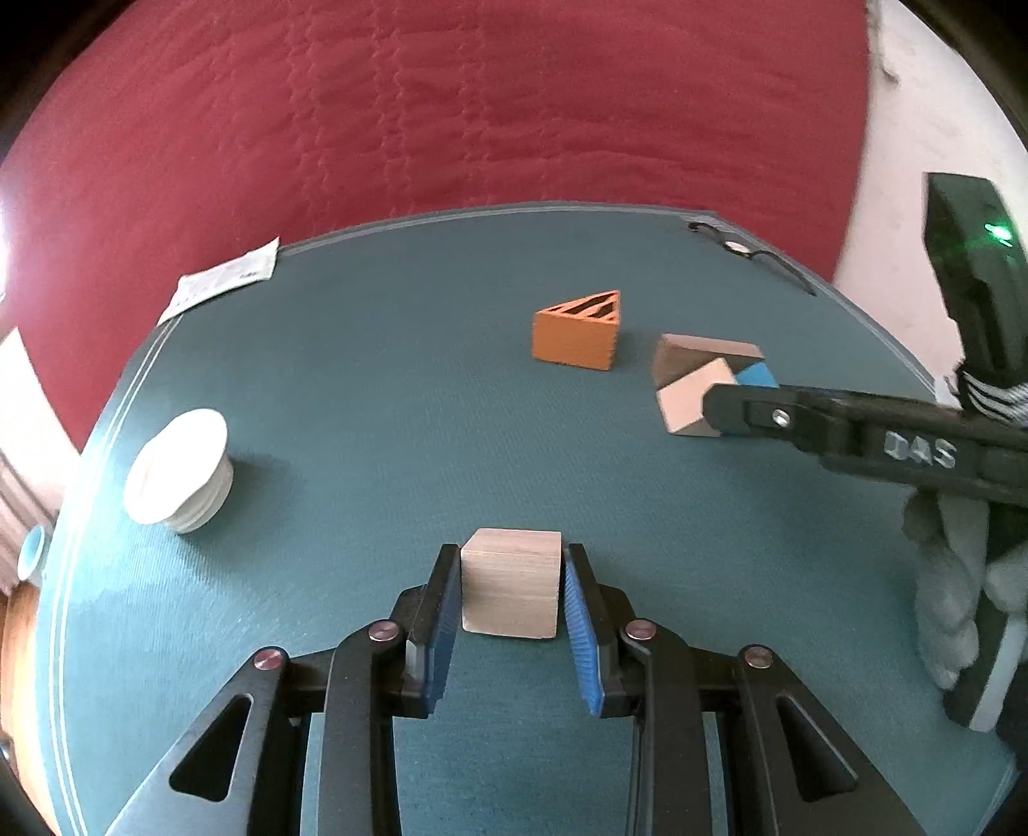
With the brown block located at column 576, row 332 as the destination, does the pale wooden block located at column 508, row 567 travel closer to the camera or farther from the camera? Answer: farther
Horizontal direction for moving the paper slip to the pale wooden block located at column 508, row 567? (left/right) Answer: right
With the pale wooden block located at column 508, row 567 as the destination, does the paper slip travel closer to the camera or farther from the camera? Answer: closer
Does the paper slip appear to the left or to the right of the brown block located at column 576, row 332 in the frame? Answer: left
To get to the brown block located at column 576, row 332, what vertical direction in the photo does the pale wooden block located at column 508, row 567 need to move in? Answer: up
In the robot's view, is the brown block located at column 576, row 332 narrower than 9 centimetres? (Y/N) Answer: Y
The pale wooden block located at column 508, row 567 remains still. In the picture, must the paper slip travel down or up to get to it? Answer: down
